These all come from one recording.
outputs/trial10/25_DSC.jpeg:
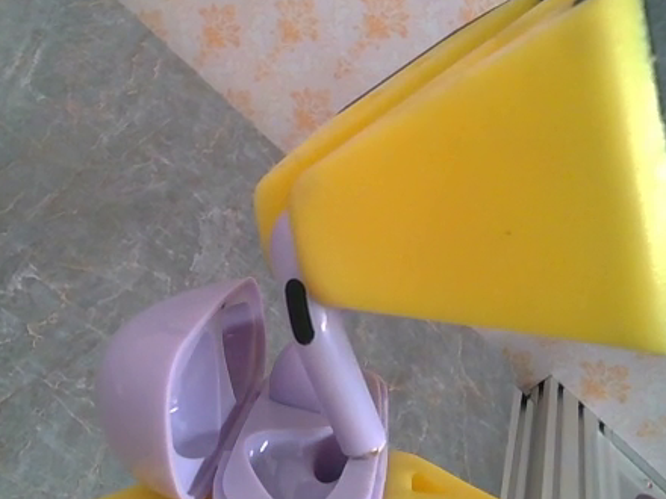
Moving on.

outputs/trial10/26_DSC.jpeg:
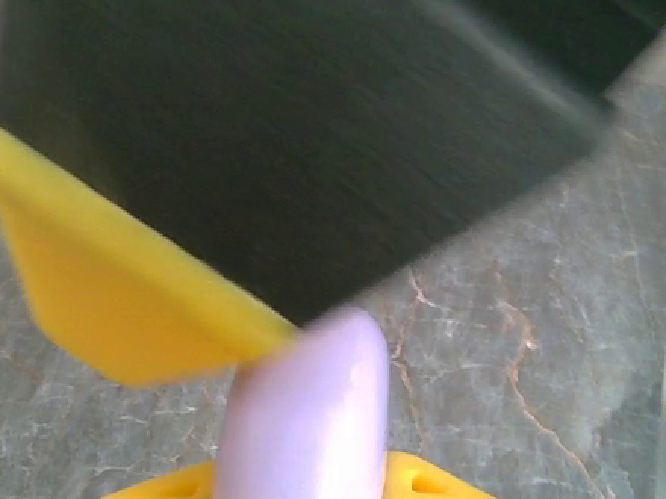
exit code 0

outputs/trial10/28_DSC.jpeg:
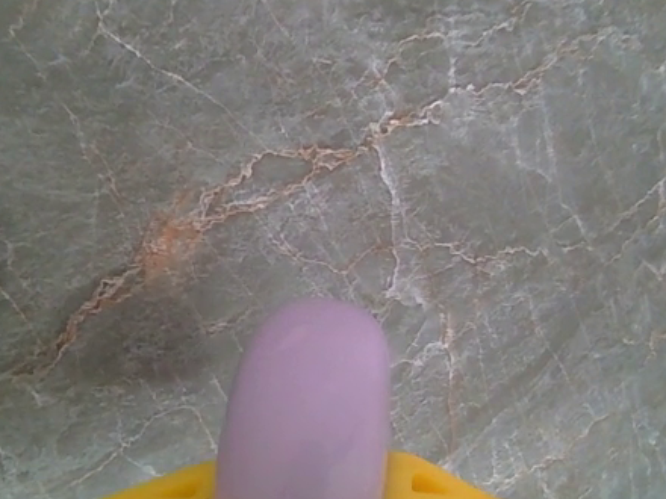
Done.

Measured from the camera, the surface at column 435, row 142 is 16.9 centimeters away.
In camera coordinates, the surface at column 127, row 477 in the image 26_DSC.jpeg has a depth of 25.6 centimeters.
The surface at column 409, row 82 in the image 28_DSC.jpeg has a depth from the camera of 16.3 centimeters.
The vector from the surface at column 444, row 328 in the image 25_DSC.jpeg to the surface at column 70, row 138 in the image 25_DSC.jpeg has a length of 37.2 centimeters.
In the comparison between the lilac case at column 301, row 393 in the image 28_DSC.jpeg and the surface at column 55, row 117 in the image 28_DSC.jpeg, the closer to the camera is the lilac case at column 301, row 393 in the image 28_DSC.jpeg.
